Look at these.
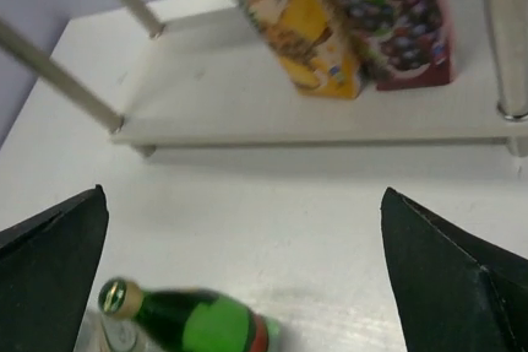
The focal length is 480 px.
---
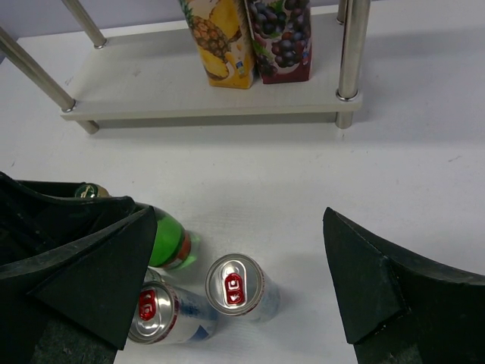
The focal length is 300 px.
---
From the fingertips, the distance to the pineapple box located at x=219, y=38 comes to 30 cm.
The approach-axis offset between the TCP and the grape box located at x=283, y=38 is 29 cm.
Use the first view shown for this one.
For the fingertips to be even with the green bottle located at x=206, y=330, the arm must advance 5 cm.
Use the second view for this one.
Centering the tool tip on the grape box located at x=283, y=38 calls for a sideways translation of 5 cm right.
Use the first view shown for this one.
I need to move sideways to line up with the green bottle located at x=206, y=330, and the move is 4 cm left.
